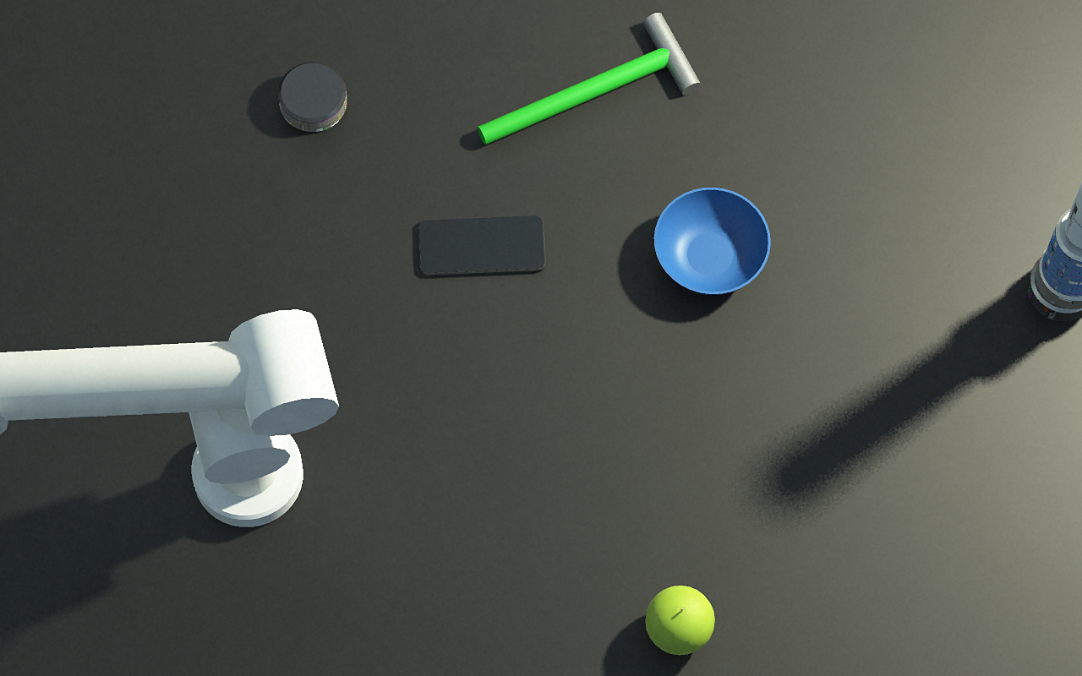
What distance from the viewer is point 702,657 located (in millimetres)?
3710

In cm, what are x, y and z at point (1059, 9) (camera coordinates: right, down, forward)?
(66.3, -42.0, 404.0)

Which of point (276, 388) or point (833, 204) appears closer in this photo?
point (276, 388)

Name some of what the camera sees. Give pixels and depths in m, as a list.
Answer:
- can [313,96]: 3.941 m
- bowl [712,241]: 3.908 m

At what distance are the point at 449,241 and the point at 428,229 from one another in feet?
0.098

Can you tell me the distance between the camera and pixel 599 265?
3898mm

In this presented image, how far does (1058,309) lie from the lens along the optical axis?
3847 mm

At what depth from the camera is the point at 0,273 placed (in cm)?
388.4

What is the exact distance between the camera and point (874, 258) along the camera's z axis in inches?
153.76

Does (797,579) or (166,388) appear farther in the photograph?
(797,579)

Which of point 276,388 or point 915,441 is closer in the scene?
point 276,388

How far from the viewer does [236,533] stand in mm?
3761

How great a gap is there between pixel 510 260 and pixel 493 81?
9.90 inches

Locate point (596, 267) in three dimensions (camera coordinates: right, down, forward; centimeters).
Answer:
(6.8, -8.7, 389.7)

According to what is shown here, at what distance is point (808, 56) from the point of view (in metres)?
4.010

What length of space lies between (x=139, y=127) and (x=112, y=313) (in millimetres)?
255

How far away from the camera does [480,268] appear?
388.6 centimetres

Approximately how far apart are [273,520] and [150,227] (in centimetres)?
41.7
